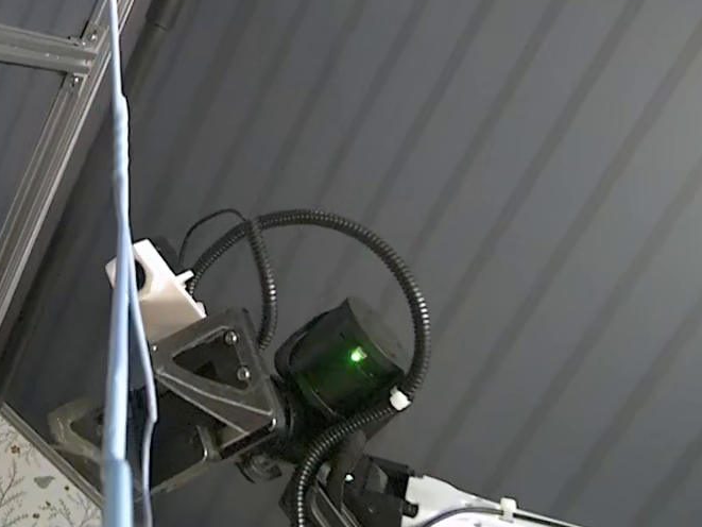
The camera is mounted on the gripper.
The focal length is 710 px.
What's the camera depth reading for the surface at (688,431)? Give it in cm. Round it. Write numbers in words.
eighty-two centimetres
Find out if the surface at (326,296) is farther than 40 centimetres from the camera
yes
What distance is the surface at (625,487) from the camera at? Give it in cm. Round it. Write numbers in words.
eighty-four centimetres
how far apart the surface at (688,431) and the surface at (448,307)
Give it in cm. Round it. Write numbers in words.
twenty-two centimetres
